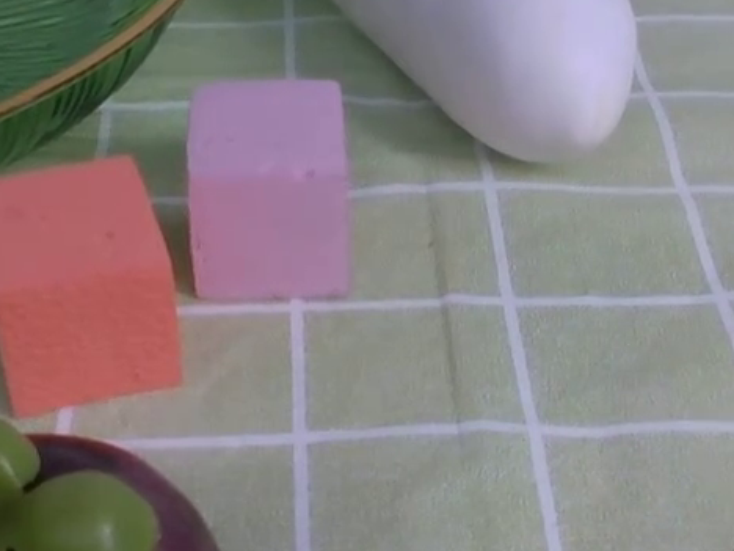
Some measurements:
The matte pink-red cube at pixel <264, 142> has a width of 1.3 in.
